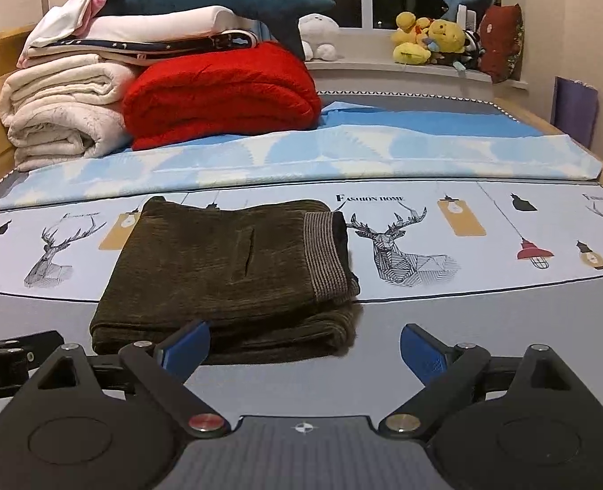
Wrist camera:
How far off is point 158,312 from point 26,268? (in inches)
16.3 inches
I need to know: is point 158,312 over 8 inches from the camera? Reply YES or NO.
YES
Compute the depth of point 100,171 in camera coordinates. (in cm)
79.2 centimetres
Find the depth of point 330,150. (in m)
0.764 metres
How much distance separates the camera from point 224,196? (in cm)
63.0 centimetres
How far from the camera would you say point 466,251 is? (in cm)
45.5 centimetres
